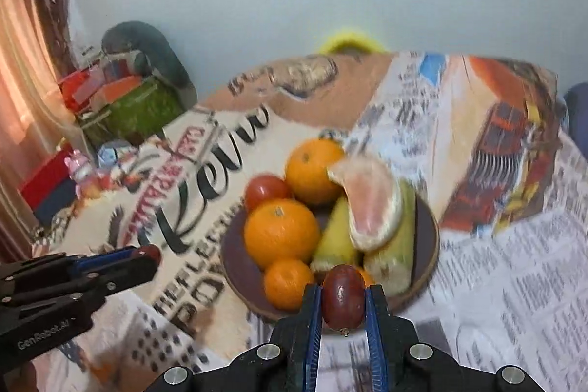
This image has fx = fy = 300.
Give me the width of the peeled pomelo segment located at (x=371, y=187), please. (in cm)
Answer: 4.1
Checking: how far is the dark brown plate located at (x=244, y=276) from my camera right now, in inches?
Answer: 9.4
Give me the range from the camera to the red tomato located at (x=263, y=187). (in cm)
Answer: 27.5
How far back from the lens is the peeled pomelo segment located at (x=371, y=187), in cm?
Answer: 22.7
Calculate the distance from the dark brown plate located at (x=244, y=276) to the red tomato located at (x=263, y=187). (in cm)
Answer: 8.5
